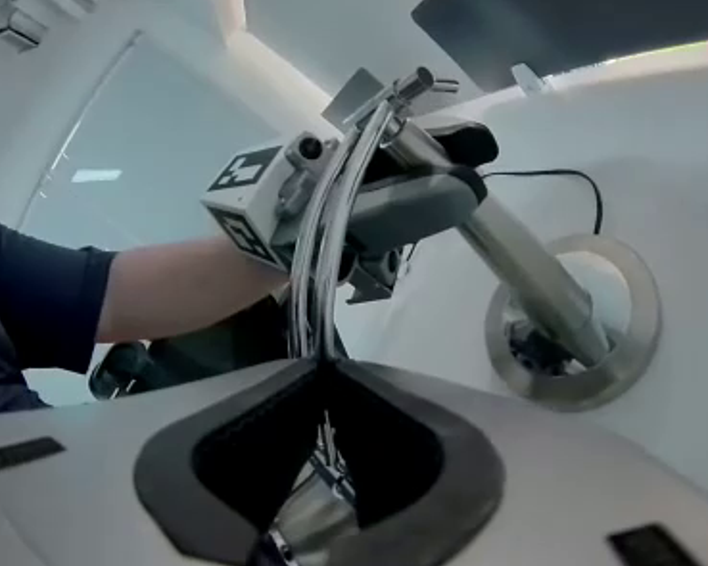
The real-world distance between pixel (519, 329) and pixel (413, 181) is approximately 19.4 cm.
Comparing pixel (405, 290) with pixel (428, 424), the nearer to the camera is pixel (428, 424).
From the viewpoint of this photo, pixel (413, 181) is 12.5 cm away.
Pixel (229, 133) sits 164.2 cm from the camera.
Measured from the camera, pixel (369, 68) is 105.9 cm away.
